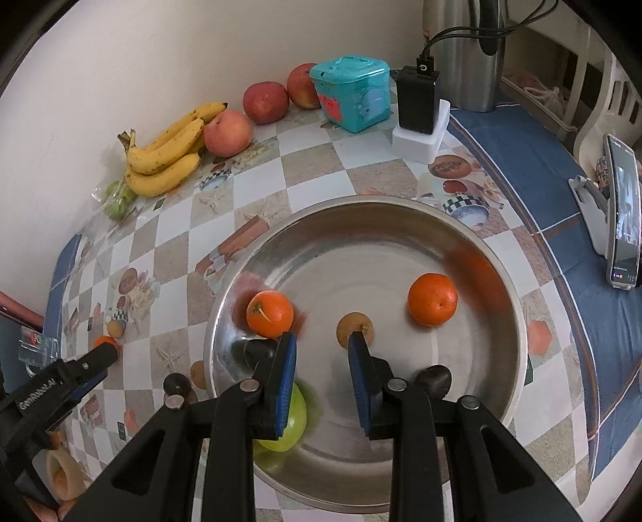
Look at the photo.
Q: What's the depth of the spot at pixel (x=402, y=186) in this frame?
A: Roughly 224 mm
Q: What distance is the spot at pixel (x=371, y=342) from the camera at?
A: Roughly 177 mm
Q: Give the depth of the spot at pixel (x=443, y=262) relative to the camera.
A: Roughly 178 mm
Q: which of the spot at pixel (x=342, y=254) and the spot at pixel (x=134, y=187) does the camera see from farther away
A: The spot at pixel (x=134, y=187)
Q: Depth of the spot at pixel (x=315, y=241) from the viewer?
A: Roughly 207 mm
